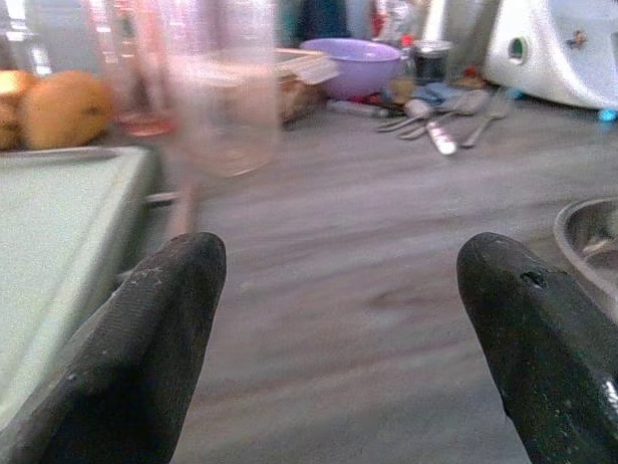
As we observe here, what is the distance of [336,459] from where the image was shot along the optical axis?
0.471 ft

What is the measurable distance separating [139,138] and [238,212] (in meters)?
0.20

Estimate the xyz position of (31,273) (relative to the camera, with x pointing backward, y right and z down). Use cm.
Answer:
(-20.6, -13.9, 2.1)

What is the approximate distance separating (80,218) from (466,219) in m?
0.25

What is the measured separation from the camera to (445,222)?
27.9cm

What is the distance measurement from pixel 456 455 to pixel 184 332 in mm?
119

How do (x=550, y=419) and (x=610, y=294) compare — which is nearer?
(x=550, y=419)

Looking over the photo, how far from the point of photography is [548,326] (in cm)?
6.4

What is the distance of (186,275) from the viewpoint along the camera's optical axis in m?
0.08

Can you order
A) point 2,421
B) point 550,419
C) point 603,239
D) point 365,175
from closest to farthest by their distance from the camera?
point 550,419 → point 2,421 → point 603,239 → point 365,175

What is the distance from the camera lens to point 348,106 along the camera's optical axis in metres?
0.51

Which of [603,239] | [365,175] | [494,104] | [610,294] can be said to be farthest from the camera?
[494,104]

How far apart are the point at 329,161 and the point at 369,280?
6.89 inches

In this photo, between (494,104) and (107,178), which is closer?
(107,178)

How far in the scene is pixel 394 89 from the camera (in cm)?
52.4

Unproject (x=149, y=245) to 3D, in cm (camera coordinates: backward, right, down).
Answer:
(-24.9, -9.6, 0.8)

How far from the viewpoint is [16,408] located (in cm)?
14.0

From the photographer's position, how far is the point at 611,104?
0.47 meters

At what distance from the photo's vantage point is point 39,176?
0.30 meters

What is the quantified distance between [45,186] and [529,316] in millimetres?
318

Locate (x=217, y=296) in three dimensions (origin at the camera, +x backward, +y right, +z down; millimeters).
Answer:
(-100, -22, 16)

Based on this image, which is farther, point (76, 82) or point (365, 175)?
point (76, 82)

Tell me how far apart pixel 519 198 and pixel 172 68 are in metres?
0.28
